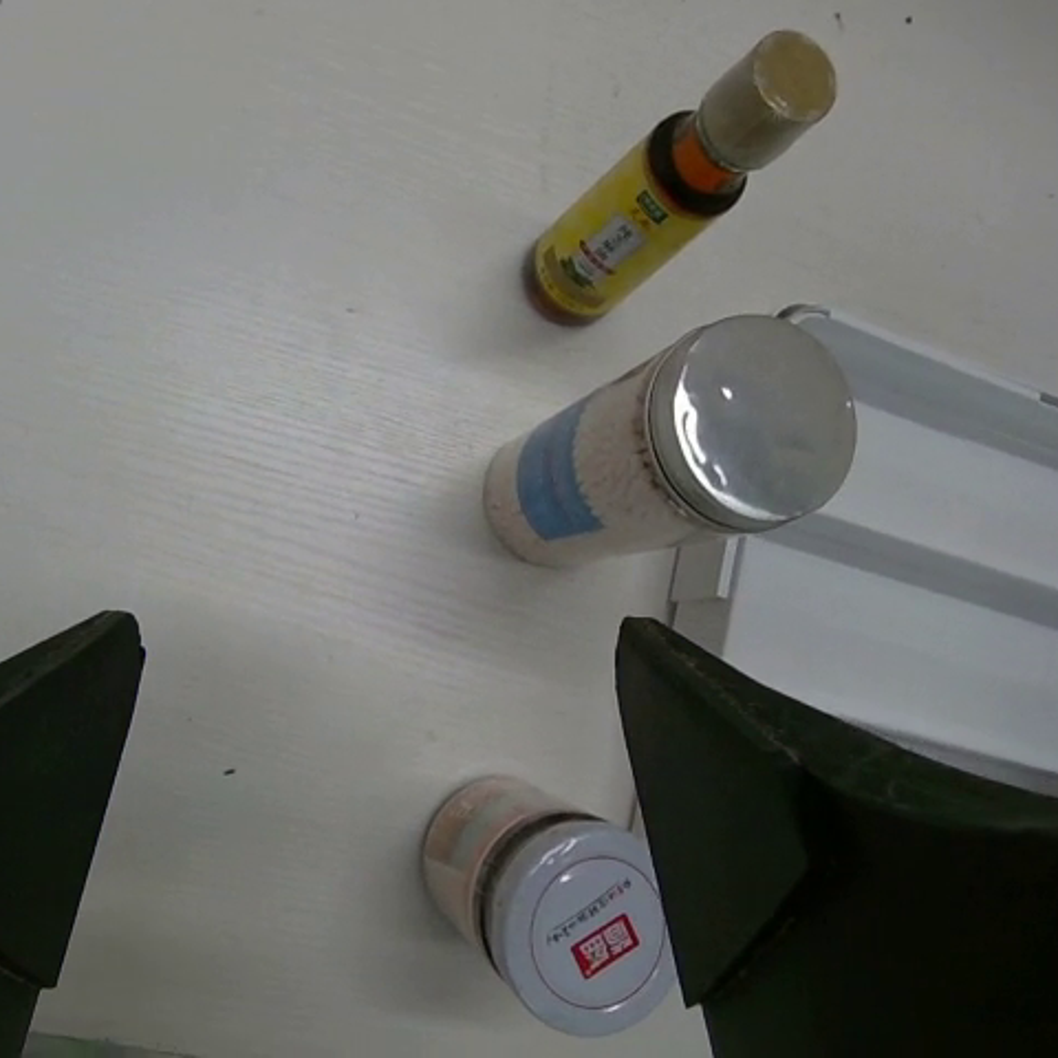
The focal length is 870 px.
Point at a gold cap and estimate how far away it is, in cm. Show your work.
Location: (776, 93)
Edge pixels: (733, 66), (797, 136)
Apparent size = sqrt((797 - 733)**2 + (136 - 66)**2) = 95 px
Physical size ~ 2.7 cm
Depth = focal length * physical size / apparent size = 870 * 2.7 / 95 = 24.7 cm
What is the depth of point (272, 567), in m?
0.34
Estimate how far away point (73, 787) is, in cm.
12.3
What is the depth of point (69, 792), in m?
0.12
